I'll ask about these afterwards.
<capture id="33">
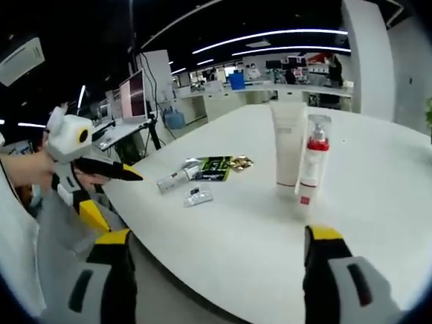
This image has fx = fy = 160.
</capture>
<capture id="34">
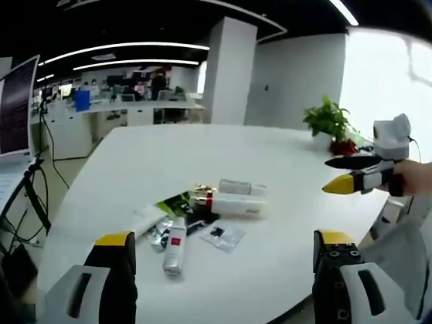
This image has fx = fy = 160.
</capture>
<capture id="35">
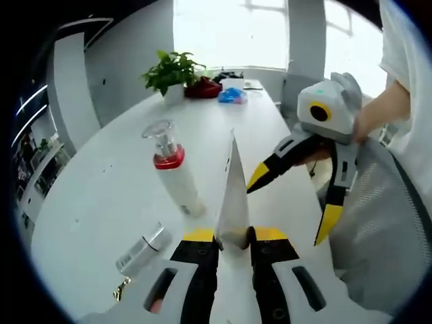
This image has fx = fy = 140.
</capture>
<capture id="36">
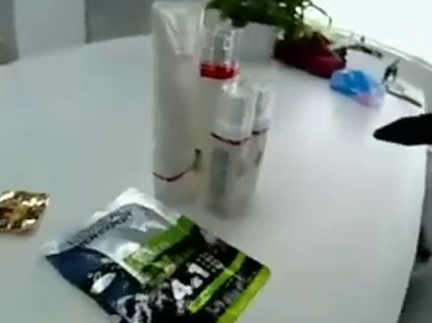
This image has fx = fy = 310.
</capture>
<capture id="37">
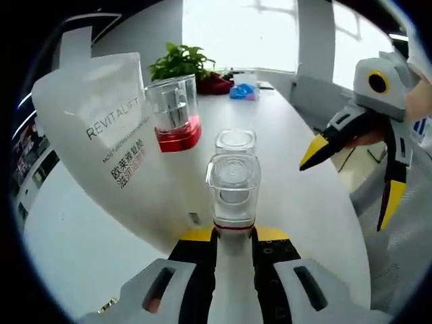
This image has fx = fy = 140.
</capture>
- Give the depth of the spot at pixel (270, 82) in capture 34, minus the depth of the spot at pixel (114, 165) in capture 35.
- 2.586 metres
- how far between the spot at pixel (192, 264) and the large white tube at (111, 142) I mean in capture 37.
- 0.068 metres
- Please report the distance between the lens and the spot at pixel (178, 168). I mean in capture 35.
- 0.165 metres
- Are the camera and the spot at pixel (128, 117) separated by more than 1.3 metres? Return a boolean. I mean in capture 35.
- false
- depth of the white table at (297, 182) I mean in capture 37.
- 0.226 metres
